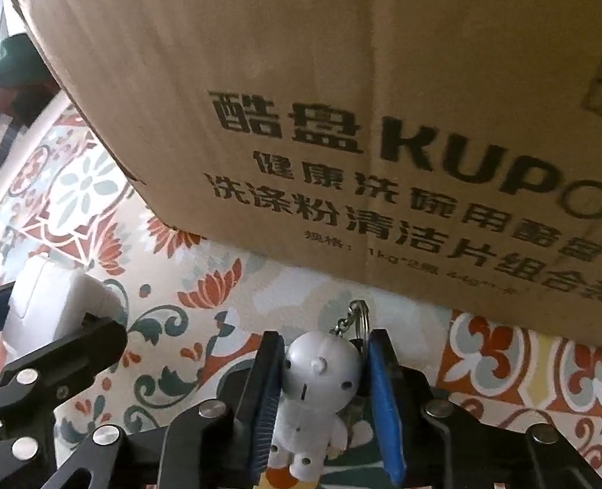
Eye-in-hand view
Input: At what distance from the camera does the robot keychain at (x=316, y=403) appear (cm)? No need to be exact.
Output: It's 11 centimeters away.
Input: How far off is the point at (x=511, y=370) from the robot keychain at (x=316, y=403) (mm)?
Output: About 81 millimeters apart.
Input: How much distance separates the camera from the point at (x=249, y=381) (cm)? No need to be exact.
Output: Its depth is about 9 centimeters.
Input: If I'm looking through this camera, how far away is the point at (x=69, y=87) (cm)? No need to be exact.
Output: That's 9 centimeters.
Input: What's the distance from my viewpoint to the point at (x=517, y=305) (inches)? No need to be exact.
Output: Depth: 4 inches.
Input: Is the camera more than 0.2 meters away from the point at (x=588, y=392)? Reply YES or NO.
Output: NO
